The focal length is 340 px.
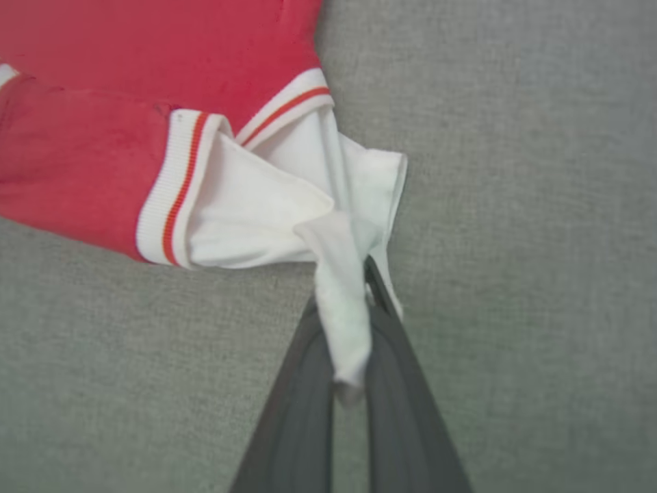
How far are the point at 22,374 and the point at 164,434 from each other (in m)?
0.07

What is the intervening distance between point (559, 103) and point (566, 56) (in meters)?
0.03

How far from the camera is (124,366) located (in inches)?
5.66

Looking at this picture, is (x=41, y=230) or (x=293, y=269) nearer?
(x=293, y=269)

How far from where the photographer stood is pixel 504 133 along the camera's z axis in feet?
0.48

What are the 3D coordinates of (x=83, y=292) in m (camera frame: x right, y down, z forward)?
(-0.110, 0.021, 0.151)

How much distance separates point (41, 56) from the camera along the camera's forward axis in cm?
17.2

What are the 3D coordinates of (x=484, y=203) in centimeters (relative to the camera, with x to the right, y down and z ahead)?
(6.7, -1.8, 13.9)

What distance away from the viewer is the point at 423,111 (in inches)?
6.02

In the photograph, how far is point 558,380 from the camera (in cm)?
12.1

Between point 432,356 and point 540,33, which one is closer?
point 432,356

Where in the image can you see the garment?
(250, 206)

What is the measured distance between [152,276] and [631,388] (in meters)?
0.20

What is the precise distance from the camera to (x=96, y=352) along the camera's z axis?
0.480ft

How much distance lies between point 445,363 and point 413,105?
0.12m

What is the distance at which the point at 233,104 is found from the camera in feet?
0.49

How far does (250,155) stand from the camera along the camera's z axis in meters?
0.13
